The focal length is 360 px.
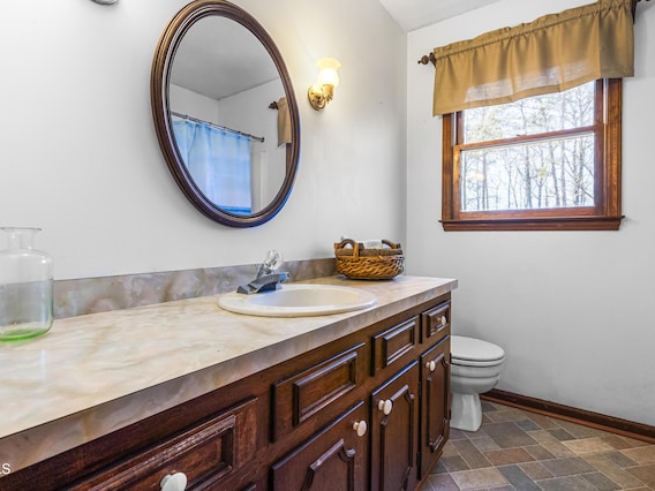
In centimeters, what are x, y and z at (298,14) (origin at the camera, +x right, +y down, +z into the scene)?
(-13, -107, 165)

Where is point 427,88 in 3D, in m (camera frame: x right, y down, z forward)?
(0.73, -1.14, 2.54)

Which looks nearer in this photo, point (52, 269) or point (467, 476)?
point (52, 269)

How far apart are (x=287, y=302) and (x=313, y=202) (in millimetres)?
595

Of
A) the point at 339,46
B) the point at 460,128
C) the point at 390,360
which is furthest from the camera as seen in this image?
the point at 460,128

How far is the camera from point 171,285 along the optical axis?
1133mm

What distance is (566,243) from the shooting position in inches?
81.3

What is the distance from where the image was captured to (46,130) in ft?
2.94

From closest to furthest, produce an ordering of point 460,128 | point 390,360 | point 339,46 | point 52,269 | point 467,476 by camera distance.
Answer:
1. point 52,269
2. point 390,360
3. point 467,476
4. point 339,46
5. point 460,128

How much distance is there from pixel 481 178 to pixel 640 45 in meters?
1.04

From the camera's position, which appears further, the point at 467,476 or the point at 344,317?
the point at 467,476

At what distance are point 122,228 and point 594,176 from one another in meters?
2.36

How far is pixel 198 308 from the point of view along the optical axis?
1.02 metres

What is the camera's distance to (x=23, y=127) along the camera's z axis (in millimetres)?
862

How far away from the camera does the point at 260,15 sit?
4.79ft

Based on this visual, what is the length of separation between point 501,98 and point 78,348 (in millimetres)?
2451

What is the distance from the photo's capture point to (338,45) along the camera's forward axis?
1.92 meters

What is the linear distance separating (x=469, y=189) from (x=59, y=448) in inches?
97.0

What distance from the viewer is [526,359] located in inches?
86.6

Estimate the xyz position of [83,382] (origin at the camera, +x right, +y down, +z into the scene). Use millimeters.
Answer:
(-335, 188, 504)

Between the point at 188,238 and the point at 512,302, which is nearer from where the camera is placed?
the point at 188,238

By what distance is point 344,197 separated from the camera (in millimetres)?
1967

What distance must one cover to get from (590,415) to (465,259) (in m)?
1.14
